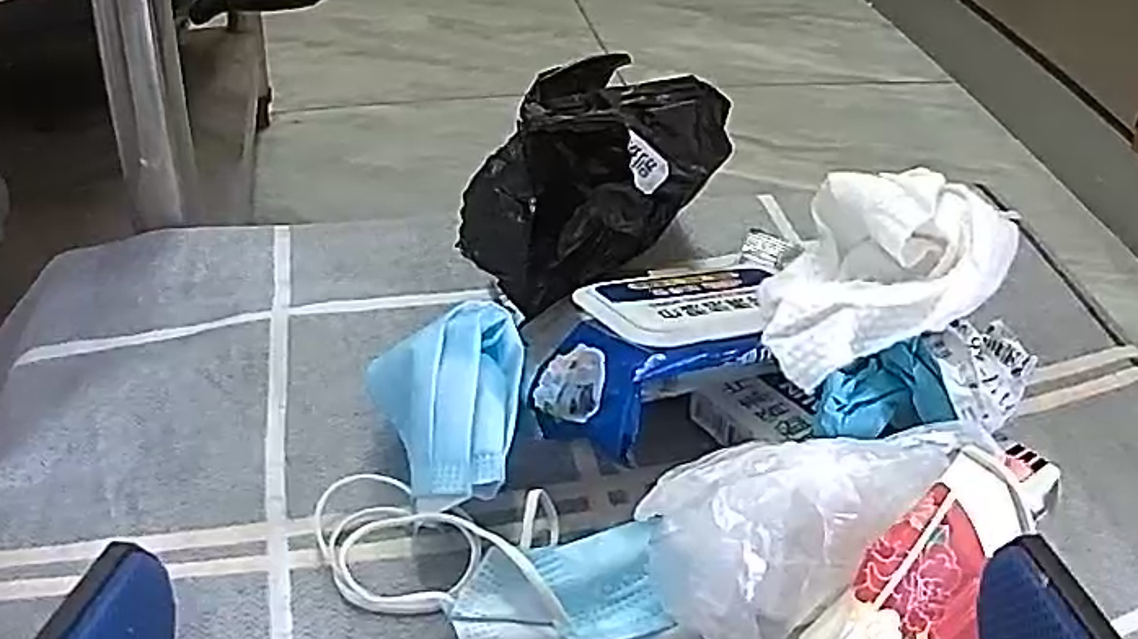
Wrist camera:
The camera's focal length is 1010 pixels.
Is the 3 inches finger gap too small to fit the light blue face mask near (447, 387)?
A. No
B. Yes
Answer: A.
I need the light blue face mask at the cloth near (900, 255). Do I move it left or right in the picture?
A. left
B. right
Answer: B.
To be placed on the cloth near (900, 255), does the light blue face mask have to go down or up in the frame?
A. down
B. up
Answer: B.
